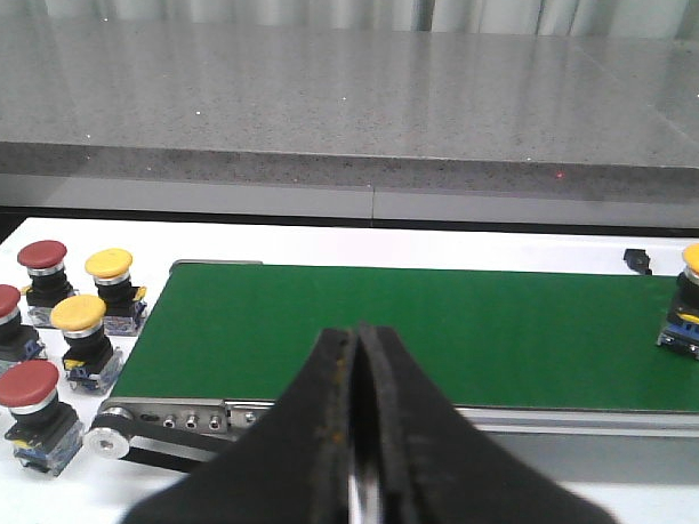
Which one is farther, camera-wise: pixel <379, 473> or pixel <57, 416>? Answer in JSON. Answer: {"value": "pixel <57, 416>"}
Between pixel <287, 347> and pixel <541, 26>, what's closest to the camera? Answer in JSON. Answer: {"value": "pixel <287, 347>"}
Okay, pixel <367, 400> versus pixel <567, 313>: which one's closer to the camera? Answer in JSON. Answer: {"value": "pixel <367, 400>"}
